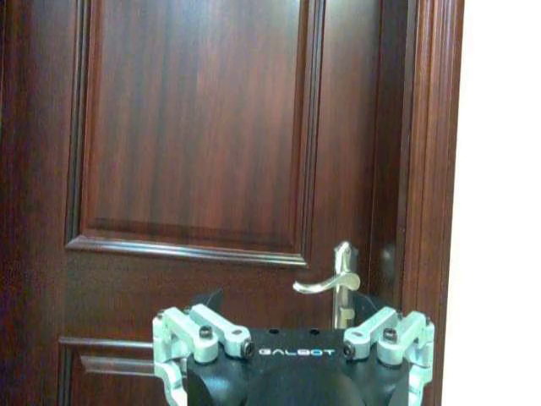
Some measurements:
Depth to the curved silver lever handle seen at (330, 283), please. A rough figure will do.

491 mm

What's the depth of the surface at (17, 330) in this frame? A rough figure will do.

490 mm

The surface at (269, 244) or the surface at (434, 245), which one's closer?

the surface at (434, 245)

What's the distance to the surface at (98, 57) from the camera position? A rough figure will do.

504 mm

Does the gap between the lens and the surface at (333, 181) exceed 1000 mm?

nope

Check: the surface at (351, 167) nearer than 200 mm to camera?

nope

